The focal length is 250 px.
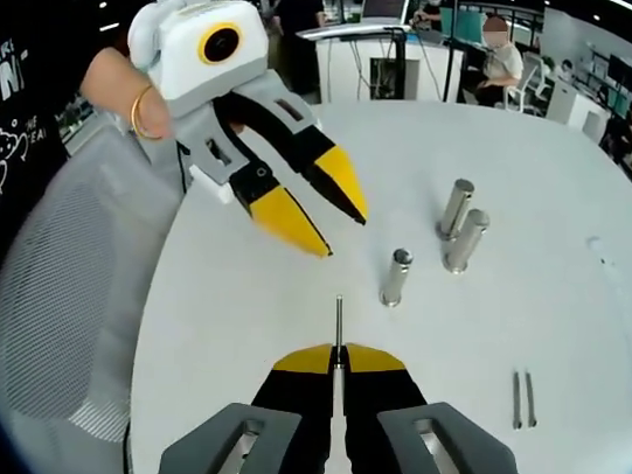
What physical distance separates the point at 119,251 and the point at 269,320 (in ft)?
0.79

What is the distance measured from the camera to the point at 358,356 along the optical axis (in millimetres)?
96

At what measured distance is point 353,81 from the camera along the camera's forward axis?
5.381 feet

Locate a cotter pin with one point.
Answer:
(339, 316)

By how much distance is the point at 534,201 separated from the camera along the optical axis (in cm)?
24.8

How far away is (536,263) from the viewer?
0.19 metres

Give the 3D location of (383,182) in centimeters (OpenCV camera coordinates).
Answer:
(8.4, -6.7, 29.5)

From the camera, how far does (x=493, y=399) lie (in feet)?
0.41

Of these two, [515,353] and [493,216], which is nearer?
[515,353]

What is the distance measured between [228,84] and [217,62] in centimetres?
2.3

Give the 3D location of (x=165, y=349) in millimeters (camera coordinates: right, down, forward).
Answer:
(-142, 105, 184)

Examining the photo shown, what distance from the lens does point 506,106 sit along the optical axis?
1.44 m

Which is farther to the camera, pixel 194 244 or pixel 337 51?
pixel 337 51

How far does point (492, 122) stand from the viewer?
1.341 ft

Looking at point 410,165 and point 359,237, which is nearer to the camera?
point 359,237

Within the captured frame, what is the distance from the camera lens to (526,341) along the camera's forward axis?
0.480 feet

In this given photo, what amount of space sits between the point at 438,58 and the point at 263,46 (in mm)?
2040

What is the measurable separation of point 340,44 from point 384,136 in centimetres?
162.1
